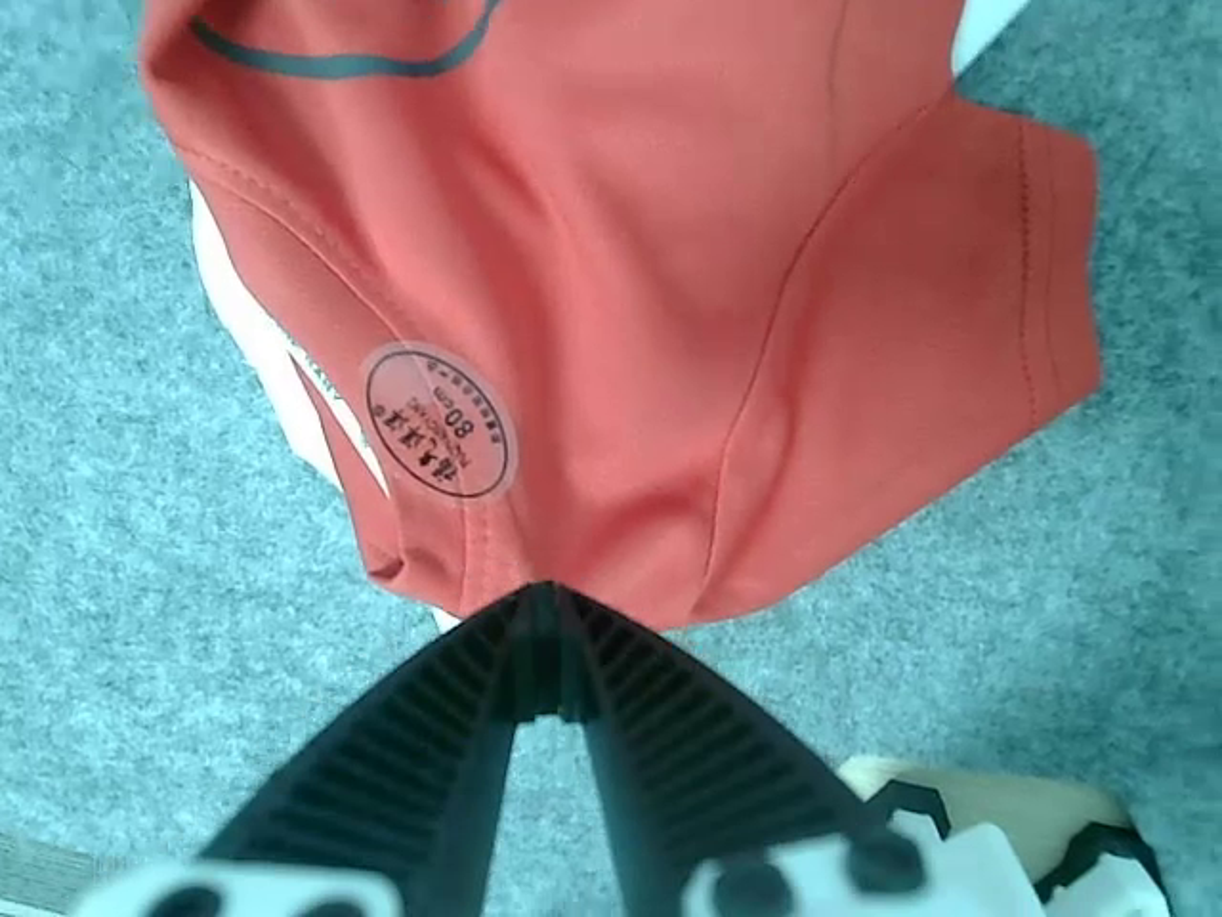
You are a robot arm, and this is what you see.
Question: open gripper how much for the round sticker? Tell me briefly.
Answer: The round sticker measures 2.2 centimeters across.

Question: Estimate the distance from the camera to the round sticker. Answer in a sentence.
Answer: The round sticker lies at roughly 17.1 centimeters from the camera.

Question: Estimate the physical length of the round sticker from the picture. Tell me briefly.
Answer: Along its longest axis, the round sticker measures 3.6 centimeters.

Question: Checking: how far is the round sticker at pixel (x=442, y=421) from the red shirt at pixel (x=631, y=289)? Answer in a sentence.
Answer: The 3D distance between the round sticker and the red shirt comes to 4.8 centimeters.

